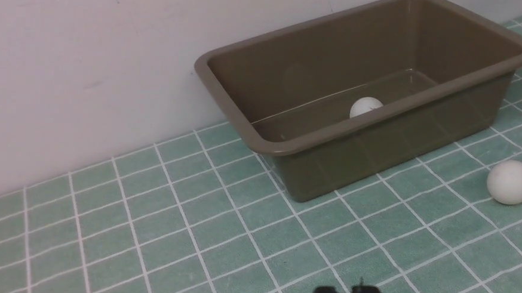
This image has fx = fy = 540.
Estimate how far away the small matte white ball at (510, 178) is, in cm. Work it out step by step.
Actual span ≈ 3.9 cm
Opposite edges: (510, 160), (510, 204)
Span in pixels = 204 − 160 = 44 px
Distance = focal length × actual span ÷ span in pixels = 540 × 3.9 ÷ 44 = 47.9 cm
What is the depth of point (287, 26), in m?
0.630
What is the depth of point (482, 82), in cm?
52.2
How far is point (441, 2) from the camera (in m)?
0.644
